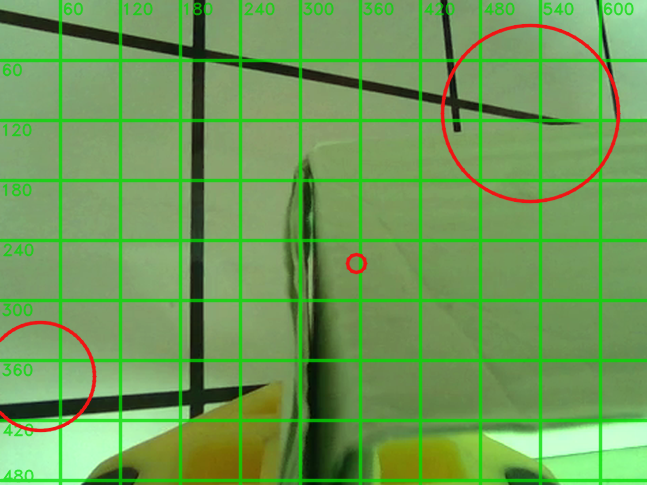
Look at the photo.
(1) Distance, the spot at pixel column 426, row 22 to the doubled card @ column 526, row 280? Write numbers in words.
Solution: Seven inches.
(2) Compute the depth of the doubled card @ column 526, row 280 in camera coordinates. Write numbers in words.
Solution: Two inches.
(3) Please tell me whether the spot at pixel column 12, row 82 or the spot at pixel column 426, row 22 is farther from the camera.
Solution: The spot at pixel column 426, row 22.
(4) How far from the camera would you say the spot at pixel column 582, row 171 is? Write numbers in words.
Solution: Three inches.
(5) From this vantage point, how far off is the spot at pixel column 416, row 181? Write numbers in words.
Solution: Three inches.
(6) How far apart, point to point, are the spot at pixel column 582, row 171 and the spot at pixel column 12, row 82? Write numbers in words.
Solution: Five inches.
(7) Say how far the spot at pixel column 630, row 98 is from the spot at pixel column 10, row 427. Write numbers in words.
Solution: Eleven inches.
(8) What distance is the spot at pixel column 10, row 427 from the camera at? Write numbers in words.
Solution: Five inches.
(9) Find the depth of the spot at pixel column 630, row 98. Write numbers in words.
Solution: Ten inches.
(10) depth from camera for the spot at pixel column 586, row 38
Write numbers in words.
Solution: Ten inches.
